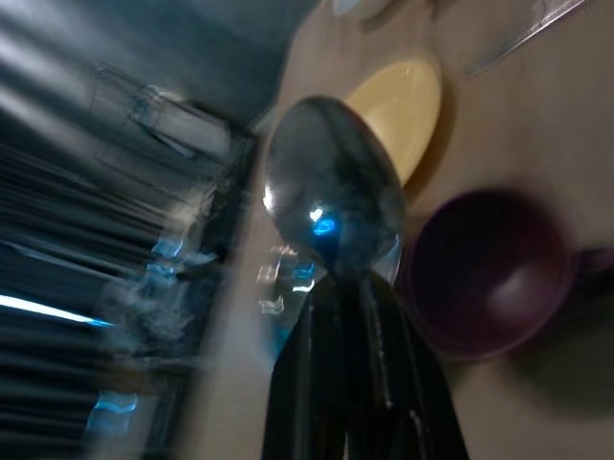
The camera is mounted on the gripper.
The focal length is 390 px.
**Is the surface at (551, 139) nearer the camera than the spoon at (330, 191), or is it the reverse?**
spoon at (330, 191)

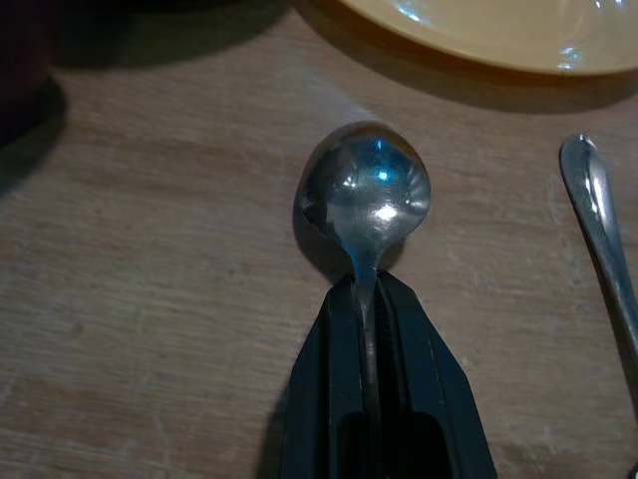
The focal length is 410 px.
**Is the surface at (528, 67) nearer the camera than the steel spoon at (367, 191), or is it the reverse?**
steel spoon at (367, 191)

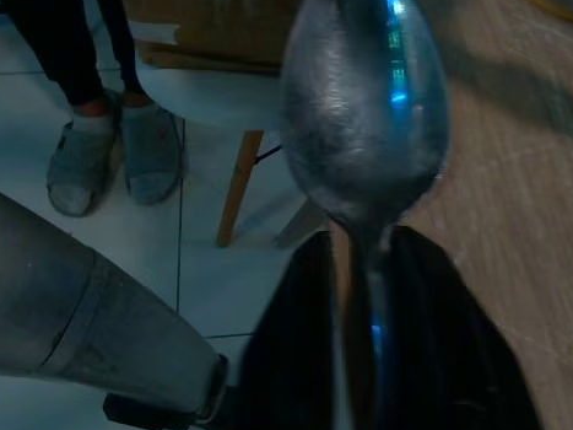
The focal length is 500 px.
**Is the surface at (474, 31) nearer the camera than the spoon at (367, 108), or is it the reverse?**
spoon at (367, 108)

